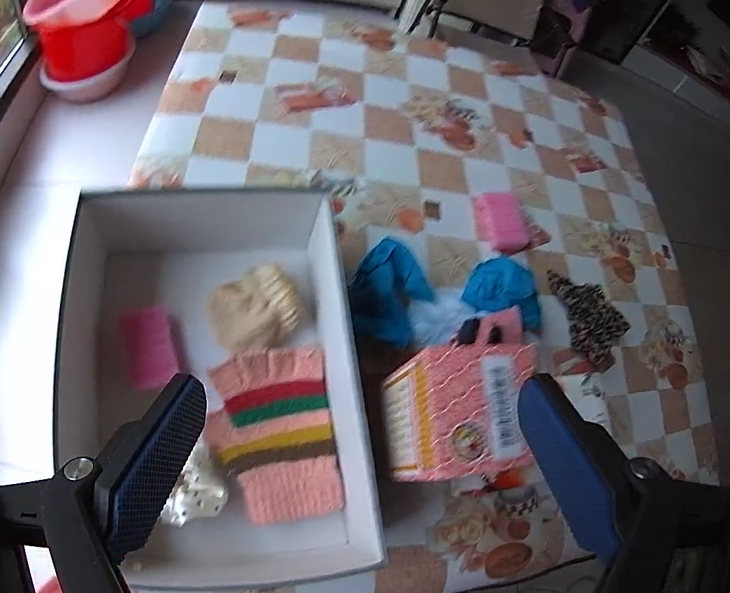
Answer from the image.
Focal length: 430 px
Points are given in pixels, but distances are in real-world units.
What's the spatial distance between the spot at pixel [269, 24] and the spot at pixel [332, 320]? Answer in a sentence.
The segment joining the spot at pixel [269, 24] and the spot at pixel [332, 320] has a length of 48.3 centimeters.
Work out how far the spot at pixel [204, 369] is from the camera's viewpoint. Answer in a sentence.
The spot at pixel [204, 369] appears at a camera distance of 34.4 centimeters.
How far would I have to move to get from the spot at pixel [129, 404] to the spot at pixel [435, 547] in a straight line? Answer in a sentence.
The straight-line distance between the spot at pixel [129, 404] and the spot at pixel [435, 547] is 28.9 centimeters.
